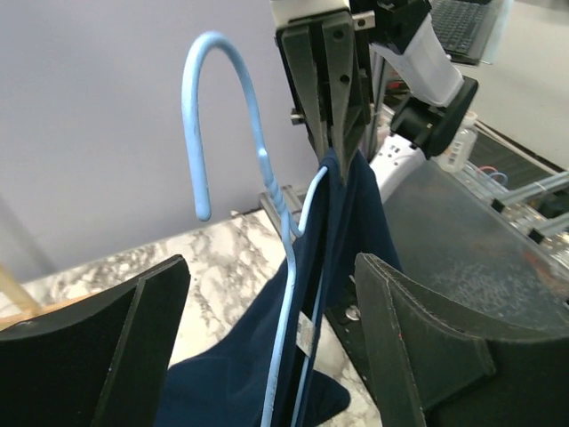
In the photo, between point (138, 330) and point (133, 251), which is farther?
point (133, 251)

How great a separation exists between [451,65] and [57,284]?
2.704ft

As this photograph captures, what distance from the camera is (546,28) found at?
6.459 feet

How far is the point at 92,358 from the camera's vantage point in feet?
0.246

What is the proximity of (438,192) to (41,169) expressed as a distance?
88.2 cm

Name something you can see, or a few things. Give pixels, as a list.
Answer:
- light blue hanger (248, 88)

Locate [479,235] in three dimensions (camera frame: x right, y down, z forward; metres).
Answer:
(0.438, 0.039, 0.790)

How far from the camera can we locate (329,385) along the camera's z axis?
1.813ft

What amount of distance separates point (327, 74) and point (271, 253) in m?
0.531

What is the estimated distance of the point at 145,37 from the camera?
1.859 ft

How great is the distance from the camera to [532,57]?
2.098 m

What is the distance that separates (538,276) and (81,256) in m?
0.990

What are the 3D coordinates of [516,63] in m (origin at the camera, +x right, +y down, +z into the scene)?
(1.456, -0.981, 2.188)

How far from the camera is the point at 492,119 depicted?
2.498 m

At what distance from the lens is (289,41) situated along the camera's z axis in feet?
0.869

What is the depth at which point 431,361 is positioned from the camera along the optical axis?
7.3 cm

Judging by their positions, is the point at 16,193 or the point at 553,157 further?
the point at 553,157

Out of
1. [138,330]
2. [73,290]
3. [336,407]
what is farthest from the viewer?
[73,290]
